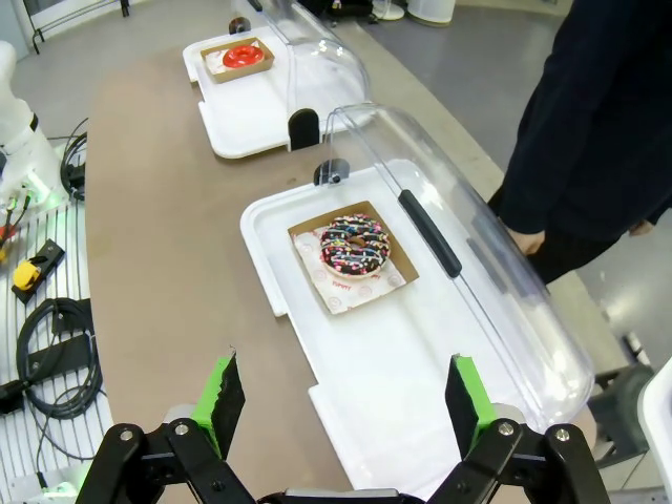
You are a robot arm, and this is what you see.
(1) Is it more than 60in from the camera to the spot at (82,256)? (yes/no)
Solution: no
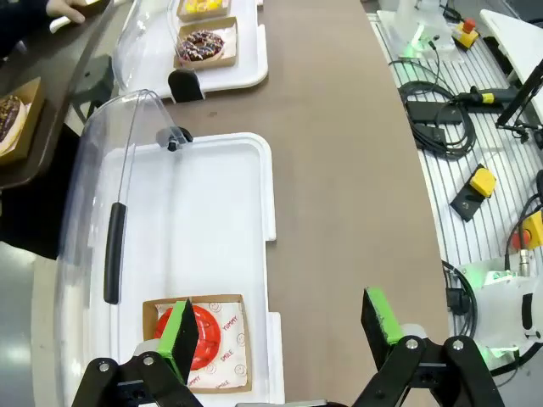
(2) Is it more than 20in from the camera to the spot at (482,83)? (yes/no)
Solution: yes
